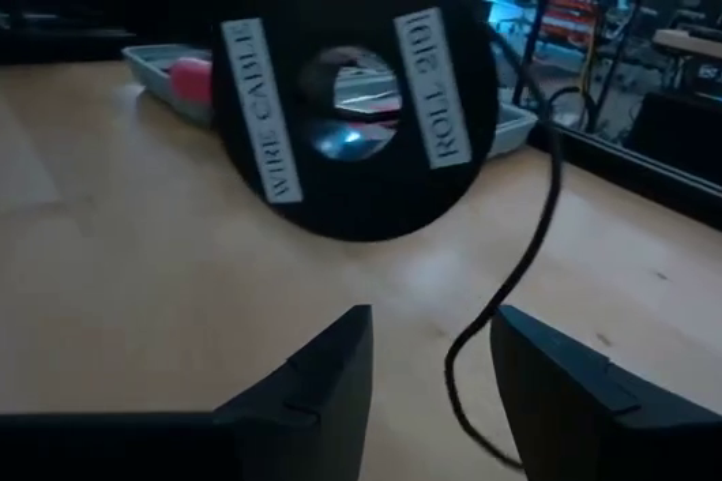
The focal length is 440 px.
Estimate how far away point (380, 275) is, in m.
0.194
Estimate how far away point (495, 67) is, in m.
0.094
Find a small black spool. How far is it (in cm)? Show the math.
Location: (369, 199)
Opposite edges: (215, 120), (496, 120)
Apparent size = 496 - 215 = 281 px
True size: about 6.7 cm
Depth = focal length * true size / apparent size = 440 * 6.7 / 281 = 10.5 cm
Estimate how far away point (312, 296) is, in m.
0.177
